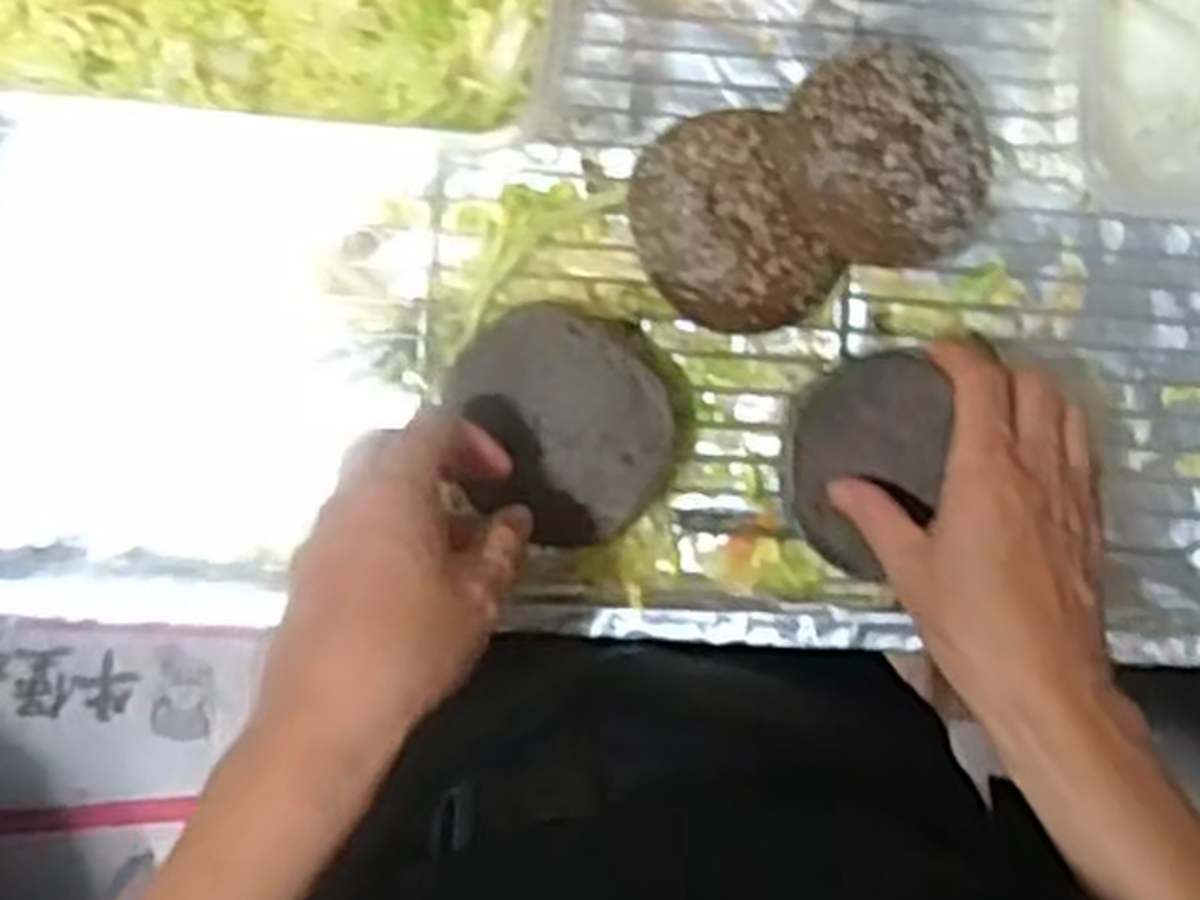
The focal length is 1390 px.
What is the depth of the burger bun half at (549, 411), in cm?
56.4
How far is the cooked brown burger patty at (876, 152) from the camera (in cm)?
56.6
